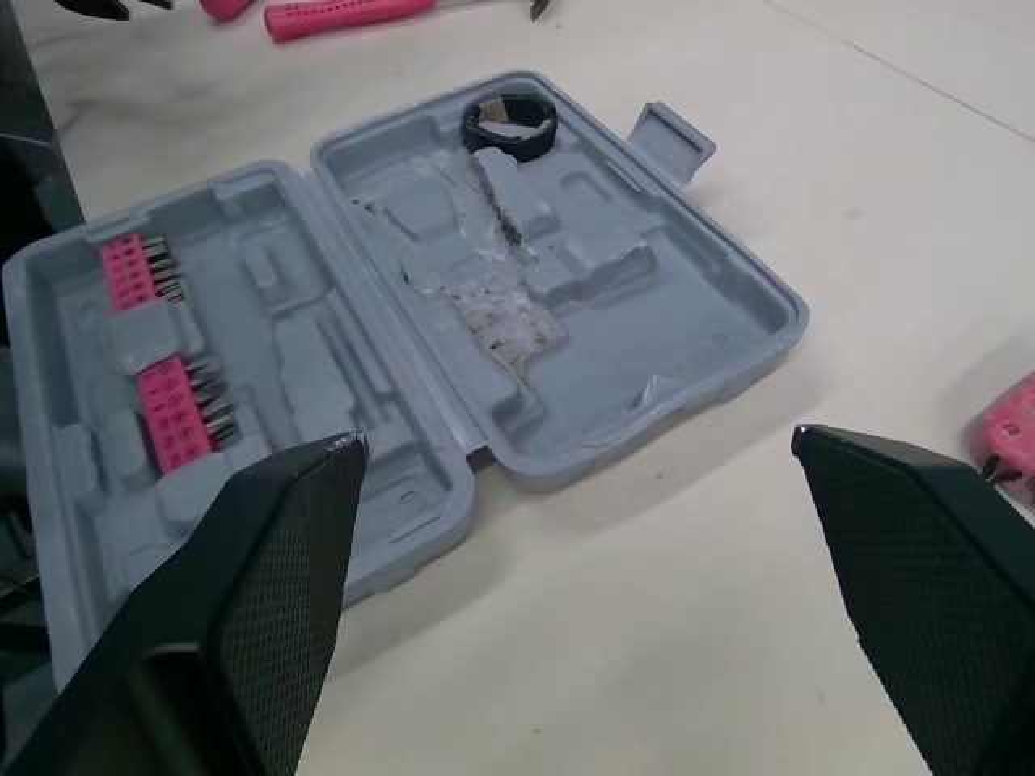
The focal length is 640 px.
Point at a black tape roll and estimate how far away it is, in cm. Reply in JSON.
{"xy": [508, 109], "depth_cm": 31.3}
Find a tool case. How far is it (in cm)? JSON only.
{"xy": [429, 298], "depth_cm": 24.9}
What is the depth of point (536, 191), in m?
0.275
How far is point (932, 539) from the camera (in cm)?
6.9
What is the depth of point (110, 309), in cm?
25.5
